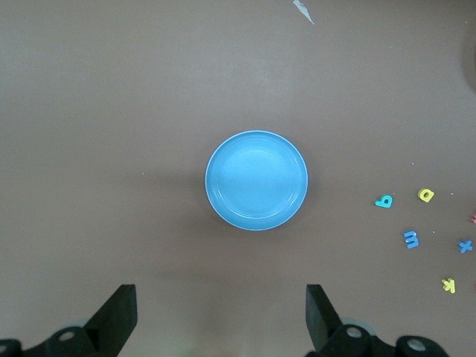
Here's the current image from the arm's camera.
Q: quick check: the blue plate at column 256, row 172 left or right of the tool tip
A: It's right for the blue plate at column 256, row 172.
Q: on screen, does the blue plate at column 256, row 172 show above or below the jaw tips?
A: The blue plate at column 256, row 172 appears above the jaw tips in the picture.
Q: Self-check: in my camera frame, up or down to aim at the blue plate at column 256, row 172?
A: Up.
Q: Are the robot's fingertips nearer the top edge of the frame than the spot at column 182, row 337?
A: Yes.
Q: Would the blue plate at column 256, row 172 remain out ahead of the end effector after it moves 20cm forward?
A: Yes.
